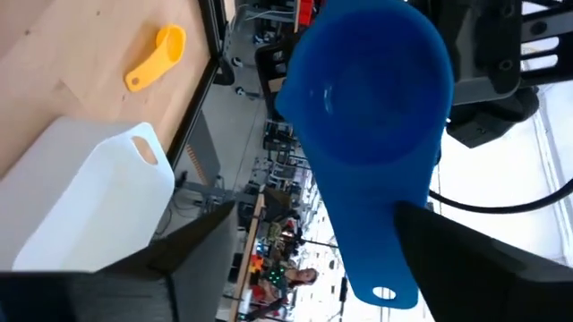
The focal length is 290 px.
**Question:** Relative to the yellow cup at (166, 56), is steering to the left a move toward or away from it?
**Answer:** toward

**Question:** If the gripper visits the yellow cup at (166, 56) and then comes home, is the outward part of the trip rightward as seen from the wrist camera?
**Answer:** no

